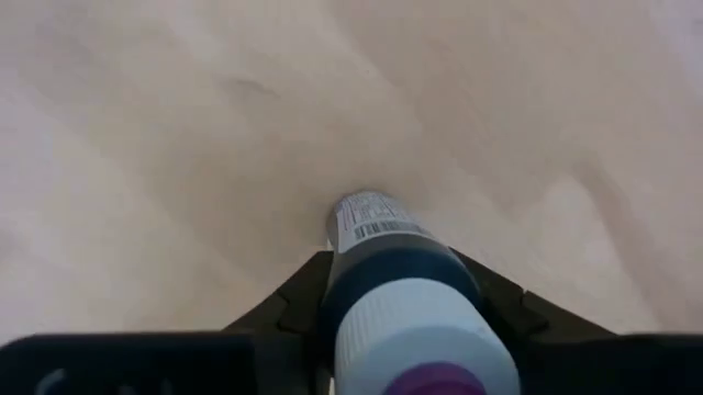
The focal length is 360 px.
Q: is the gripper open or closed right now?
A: it's closed around a bottle.
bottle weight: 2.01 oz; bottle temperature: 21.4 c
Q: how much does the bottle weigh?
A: the bottle weighs 2.01 oz.
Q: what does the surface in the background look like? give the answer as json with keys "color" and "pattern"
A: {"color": "light beige", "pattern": "soft, wood-like streaks"}
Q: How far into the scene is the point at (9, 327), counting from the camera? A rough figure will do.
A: roughly 14 centimetres
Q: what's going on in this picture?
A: a black gripper is holding a dark bottle with a white and purple top over a pale, streaky surface.
